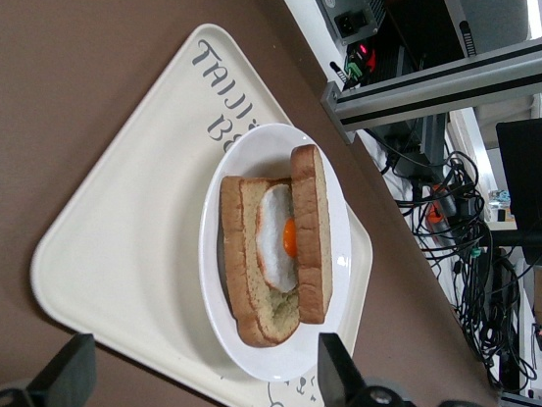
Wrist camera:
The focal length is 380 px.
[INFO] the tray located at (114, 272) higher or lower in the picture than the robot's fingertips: higher
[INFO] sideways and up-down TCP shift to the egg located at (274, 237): 4.5 cm right and 1.7 cm up
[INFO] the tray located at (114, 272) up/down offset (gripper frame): 0.7 cm up
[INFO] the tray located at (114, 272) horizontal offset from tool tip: 6.5 cm left
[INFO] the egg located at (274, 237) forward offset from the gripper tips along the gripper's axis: 14.4 cm
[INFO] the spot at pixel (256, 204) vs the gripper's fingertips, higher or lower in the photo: higher
